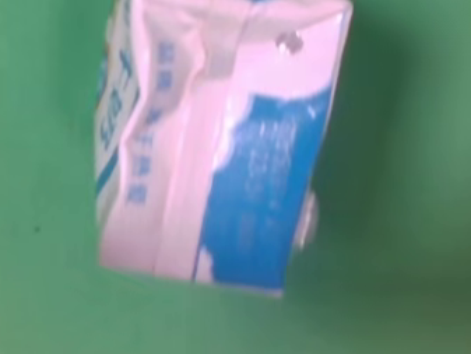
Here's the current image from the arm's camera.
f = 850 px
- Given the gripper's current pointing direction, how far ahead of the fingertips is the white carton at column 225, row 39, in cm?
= 5.7
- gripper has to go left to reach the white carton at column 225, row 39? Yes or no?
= No.
